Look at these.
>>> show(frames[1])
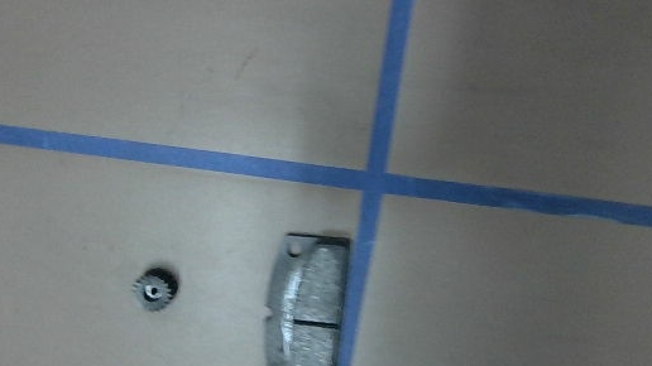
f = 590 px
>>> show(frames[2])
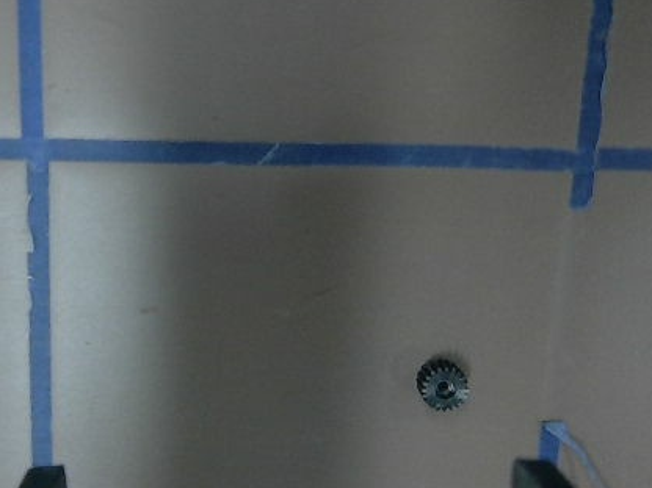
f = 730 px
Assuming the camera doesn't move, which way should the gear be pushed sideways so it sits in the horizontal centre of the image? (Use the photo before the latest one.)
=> right
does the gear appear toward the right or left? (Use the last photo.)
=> right
